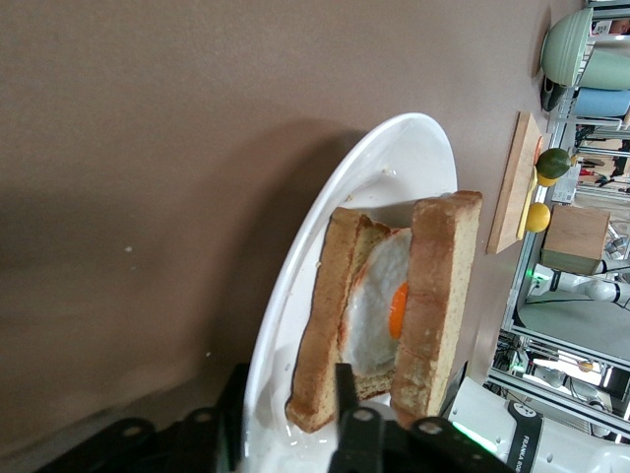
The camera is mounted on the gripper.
### Please determine how far apart the spot at pixel [548, 18] and the spot at pixel [327, 379] are. Answer in m. A rough figure will do. Number only.
0.72

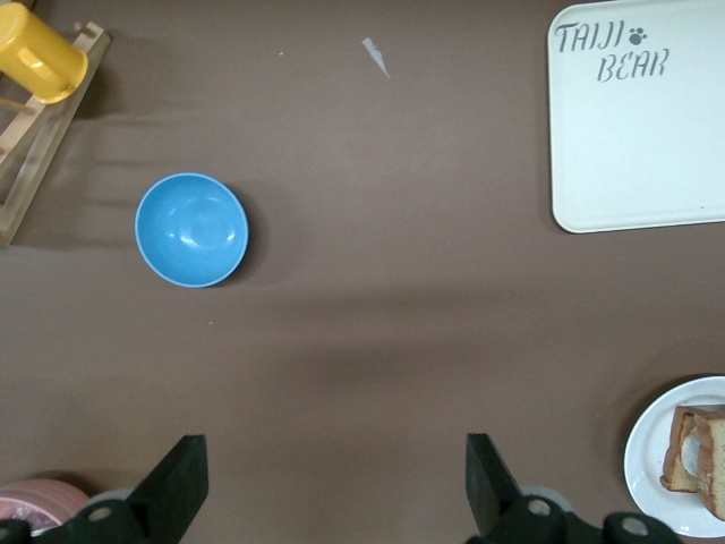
### Please determine how far apart the spot at pixel [279, 329] and the spot at pixel [521, 117] are. Answer in m. A rough figure will do. Number only.
0.40

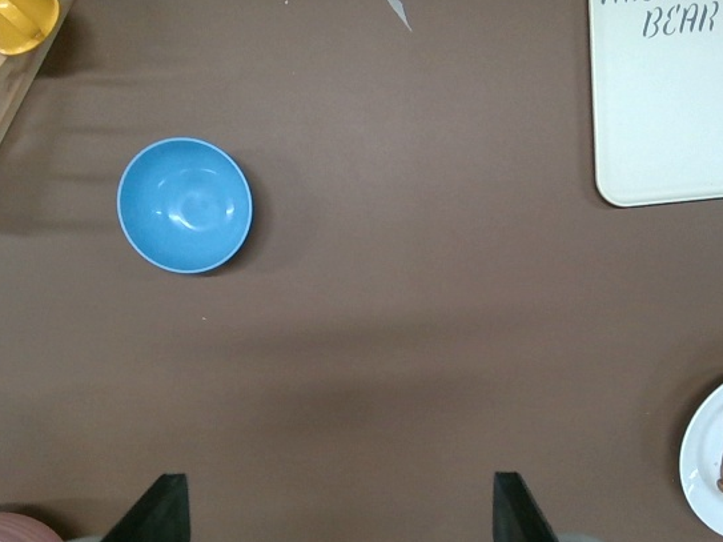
### Please determine how far apart the spot at pixel [518, 372] and the spot at pixel [72, 239] are. Answer in m. A rough figure will do. Number only.
0.52

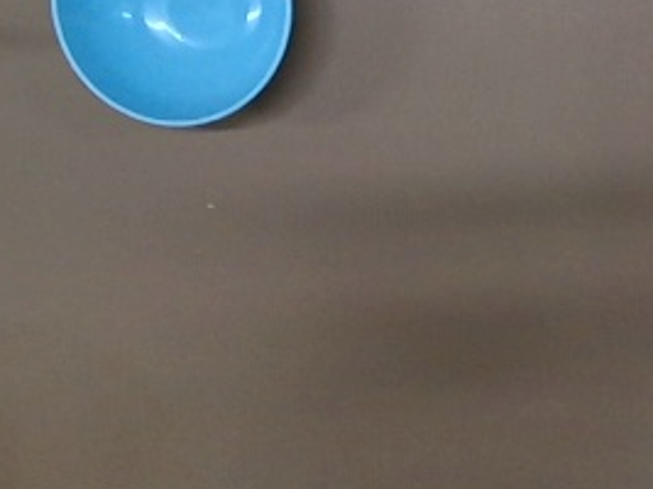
### Please determine how far apart the spot at pixel [387, 360] and the spot at pixel [419, 441] are. Answer in m. A rough figure will do. Number only.
0.06

